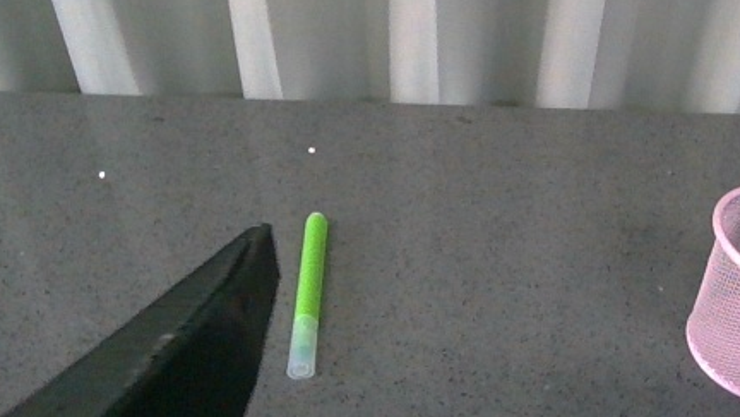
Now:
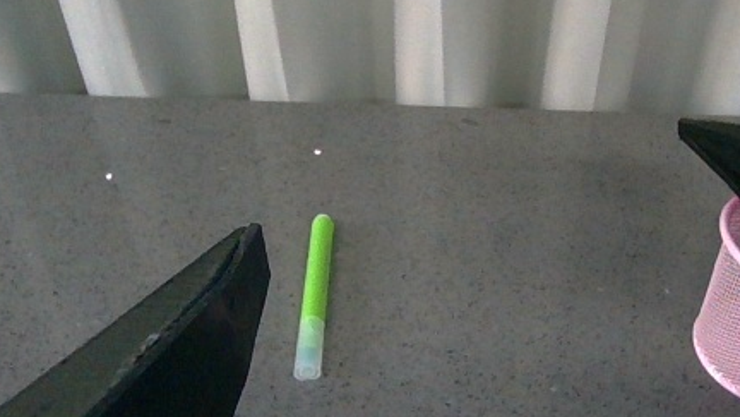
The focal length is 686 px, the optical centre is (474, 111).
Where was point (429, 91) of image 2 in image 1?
[423, 90]
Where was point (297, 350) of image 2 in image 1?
[290, 349]
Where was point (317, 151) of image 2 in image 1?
[311, 150]
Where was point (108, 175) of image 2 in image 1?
[101, 174]
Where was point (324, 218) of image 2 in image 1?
[318, 217]
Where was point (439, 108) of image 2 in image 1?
[433, 107]
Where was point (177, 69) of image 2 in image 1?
[171, 67]
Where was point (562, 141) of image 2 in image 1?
[557, 139]
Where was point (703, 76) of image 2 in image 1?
[698, 73]
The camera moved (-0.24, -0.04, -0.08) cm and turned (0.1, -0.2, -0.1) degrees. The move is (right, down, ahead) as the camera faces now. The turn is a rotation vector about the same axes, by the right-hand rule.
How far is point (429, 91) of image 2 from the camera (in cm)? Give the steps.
In image 1: (423, 90)
Lens distortion: small
Without the rotation = (423, 90) rotated by (-0.1, 0.2, 0.1) degrees = (425, 91)
Shift in x = 425 - 429 = -4 px, too small to triangulate
Estimated depth ≈ 66.2 cm
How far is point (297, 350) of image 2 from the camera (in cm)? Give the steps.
In image 1: (290, 349)
Lens distortion: small
Without the rotation = (290, 349) rotated by (-0.1, 0.2, 0.1) degrees = (292, 350)
Shift in x = 292 - 297 = -5 px, too small to triangulate
Estimated depth ≈ 41.0 cm
